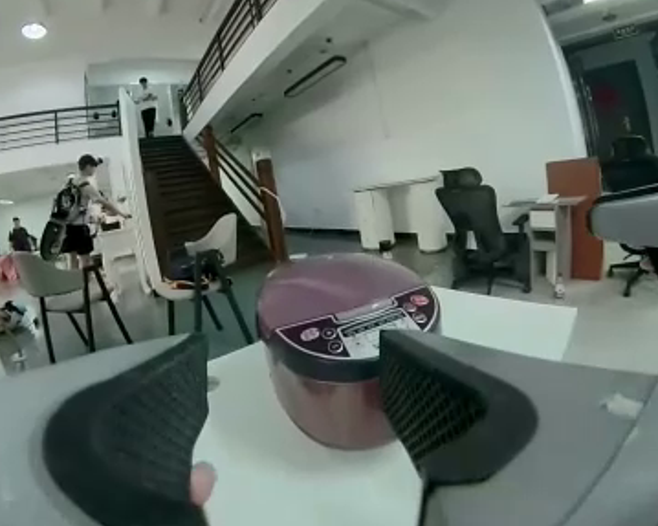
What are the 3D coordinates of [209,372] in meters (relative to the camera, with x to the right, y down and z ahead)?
(-0.269, 0.268, 0.614)

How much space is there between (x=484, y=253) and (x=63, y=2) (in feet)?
26.827

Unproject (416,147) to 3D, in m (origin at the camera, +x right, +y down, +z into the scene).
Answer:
(1.026, -1.262, 2.908)

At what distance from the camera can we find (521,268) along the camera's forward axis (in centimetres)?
223.8

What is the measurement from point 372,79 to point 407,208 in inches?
64.85

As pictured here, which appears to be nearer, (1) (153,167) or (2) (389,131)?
(2) (389,131)

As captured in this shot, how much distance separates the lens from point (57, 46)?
2.988 metres

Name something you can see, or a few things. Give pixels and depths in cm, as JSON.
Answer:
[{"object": "cooker", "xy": [343, 361], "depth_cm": 29.6}]

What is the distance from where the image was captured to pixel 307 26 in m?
1.903

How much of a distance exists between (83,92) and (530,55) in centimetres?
769.3

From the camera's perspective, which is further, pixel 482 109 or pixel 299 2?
pixel 482 109

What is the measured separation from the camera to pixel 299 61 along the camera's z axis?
9.732ft

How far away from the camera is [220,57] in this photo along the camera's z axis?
323.2 cm

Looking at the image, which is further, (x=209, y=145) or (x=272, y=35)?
(x=209, y=145)

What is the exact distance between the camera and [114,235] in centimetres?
237.5

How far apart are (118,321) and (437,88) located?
11.333ft

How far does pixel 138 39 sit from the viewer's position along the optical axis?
4031 mm

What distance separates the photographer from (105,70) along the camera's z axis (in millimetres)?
3990
